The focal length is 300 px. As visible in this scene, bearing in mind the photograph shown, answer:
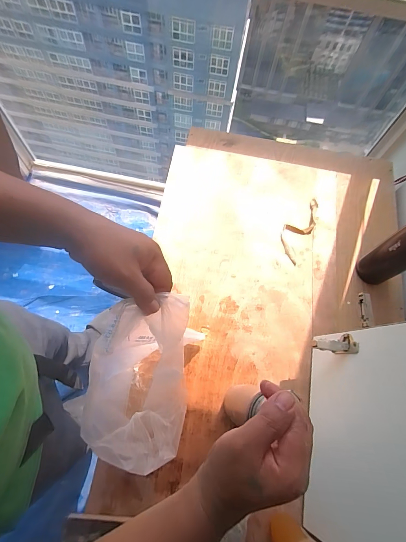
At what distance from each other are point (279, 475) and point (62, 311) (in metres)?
1.20

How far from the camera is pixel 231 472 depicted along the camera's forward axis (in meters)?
0.24

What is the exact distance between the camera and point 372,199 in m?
0.82

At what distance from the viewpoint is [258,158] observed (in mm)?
838

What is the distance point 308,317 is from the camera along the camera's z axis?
0.68m

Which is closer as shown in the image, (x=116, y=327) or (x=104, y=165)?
(x=116, y=327)

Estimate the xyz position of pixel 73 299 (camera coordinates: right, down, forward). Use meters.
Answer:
(-0.552, 0.122, 1.269)

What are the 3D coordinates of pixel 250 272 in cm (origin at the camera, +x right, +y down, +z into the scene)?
(11.3, 0.4, 70.6)

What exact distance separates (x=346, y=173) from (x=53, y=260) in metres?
1.20

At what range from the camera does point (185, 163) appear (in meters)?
0.83

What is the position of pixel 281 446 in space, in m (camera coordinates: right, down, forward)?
(0.065, 0.144, 0.244)

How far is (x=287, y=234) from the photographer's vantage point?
750mm

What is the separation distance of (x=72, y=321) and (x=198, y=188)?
31.70 inches

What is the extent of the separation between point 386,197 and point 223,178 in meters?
0.47

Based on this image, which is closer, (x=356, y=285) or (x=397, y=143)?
(x=356, y=285)

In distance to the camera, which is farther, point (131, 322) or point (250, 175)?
point (250, 175)

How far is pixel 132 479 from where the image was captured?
1.785 ft

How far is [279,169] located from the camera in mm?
824

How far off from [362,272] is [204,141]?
55.8 centimetres

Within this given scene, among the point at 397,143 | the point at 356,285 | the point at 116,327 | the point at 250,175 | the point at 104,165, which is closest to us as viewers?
the point at 116,327

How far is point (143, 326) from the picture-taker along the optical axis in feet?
1.38

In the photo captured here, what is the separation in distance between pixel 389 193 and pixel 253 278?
0.50 m

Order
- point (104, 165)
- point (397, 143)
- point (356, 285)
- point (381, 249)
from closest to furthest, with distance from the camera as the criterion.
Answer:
point (381, 249) → point (356, 285) → point (397, 143) → point (104, 165)
